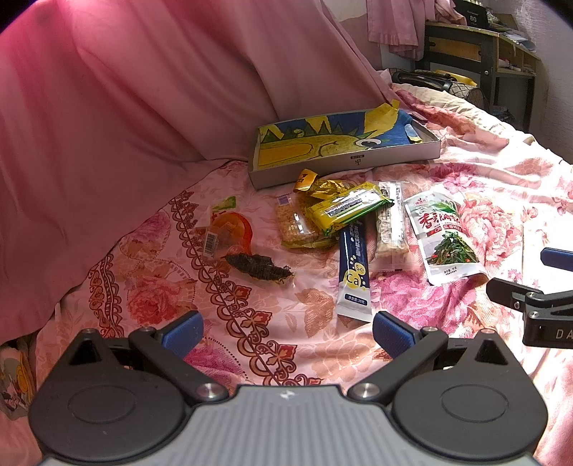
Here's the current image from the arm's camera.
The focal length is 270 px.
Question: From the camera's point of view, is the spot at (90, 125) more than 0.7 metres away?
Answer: No.

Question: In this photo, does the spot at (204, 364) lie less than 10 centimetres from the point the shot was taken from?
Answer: No.

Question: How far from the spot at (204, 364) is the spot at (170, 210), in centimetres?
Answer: 29 centimetres.

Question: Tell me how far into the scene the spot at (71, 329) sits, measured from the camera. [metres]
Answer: 0.29 metres.

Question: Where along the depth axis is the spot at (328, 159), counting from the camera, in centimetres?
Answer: 41 centimetres.

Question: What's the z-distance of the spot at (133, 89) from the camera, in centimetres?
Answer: 37 centimetres.

